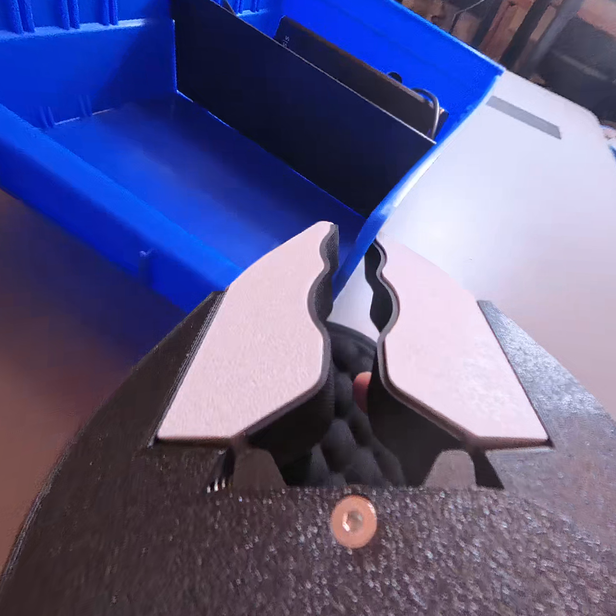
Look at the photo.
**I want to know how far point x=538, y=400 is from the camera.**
Approx. 68 mm

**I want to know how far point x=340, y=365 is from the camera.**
Approx. 198 mm

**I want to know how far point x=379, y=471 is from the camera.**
Approx. 175 mm

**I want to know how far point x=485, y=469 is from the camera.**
Approx. 62 mm

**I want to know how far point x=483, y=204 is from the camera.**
Approx. 339 mm

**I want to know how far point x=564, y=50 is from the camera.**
Approx. 1604 mm

